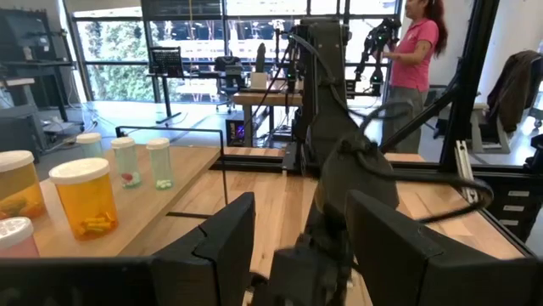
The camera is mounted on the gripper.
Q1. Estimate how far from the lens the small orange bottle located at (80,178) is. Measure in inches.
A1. About 9.1 in.

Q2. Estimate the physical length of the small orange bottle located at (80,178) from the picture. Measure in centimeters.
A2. About 7.6 cm.

